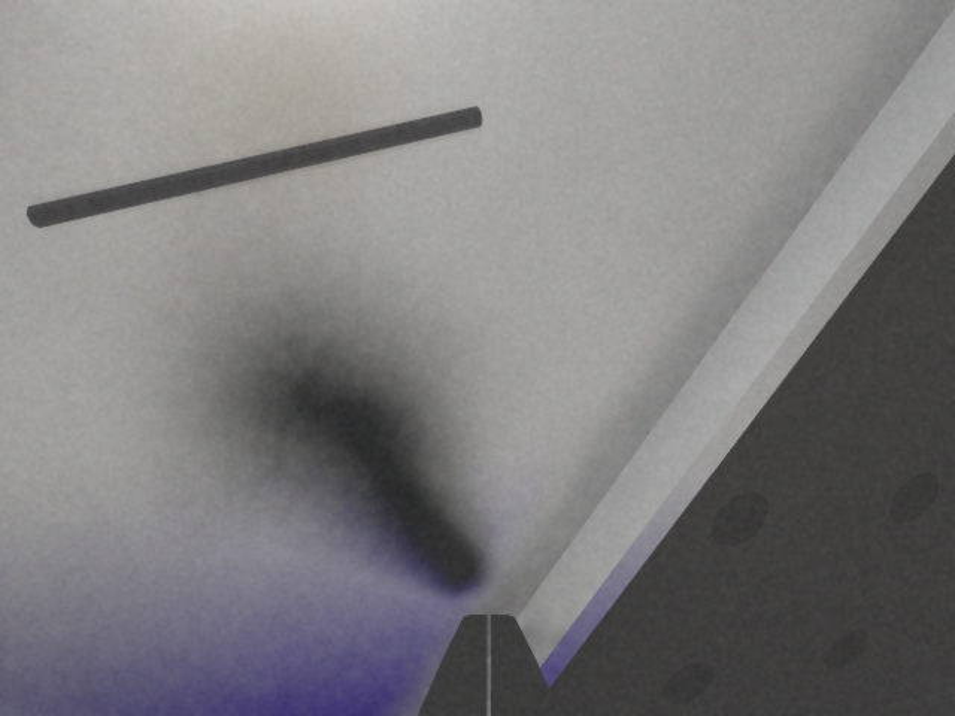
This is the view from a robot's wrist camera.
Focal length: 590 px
Can you tell me the distance from the gripper's fingers to the spot at (654, 385)? Roughly is fine. Tell me briefly.
Distance from the fingertips to the spot at (654, 385): 0.06 metres.

In camera terms, does the TCP go up or down to point at the driver bit @ (251, 167)? Answer in a sentence.
Per the wrist feed, pointing the jaws at the driver bit @ (251, 167) needs a move up.

Operator check: the tray @ (408, 318) left or right of TCP? Answer in a sentence.
With respect to the fingers, the tray @ (408, 318) is located on the left.

I'm teleoperating. How do I nudge the gripper in its own frame to get to the spot at (591, 379)? Roughly is fine. Answer in a sentence.
Expressed in the hand's own frame, the displacement to the spot at (591, 379) is 0.02 metres to the right, 0.05 metres up and 0.01 metres forward.

left shift needed to align gripper with the driver bit @ (251, 167)? Reply YES or NO.
YES

How should I move — left/right, up/down — so the gripper aims at the spot at (664, 45)? Roughly is fine. Answer in a sentence.
Depth aside, aligning with the spot at (664, 45) needs a move of 0.03 metres to the right and 0.11 metres up.

